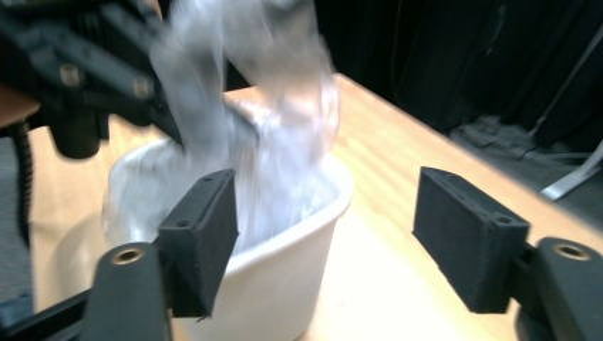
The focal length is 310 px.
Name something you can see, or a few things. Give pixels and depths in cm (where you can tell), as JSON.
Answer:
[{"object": "tub", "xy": [285, 256], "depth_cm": 17.4}, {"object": "blurred bag", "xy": [275, 107]}]

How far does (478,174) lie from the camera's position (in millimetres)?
490

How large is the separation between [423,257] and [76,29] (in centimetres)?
36.3

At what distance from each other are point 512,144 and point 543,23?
0.681 m

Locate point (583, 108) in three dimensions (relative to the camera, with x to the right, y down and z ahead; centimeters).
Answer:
(157.9, -34.4, 171.5)

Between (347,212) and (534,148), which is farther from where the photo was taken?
(534,148)

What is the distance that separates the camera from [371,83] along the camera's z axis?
167.1 centimetres

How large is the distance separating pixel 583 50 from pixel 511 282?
2.271 meters

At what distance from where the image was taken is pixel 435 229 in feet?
0.291

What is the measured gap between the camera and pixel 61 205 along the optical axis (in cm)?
35.8

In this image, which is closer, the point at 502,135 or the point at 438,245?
the point at 438,245

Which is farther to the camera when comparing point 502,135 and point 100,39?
point 502,135

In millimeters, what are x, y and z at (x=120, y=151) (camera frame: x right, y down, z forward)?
(-259, -27, 441)

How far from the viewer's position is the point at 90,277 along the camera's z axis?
11.66 inches

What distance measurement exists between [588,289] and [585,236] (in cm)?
48.9

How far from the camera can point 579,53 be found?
1.677m

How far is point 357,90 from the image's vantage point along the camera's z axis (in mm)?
674

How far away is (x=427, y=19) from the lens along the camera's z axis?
1456mm
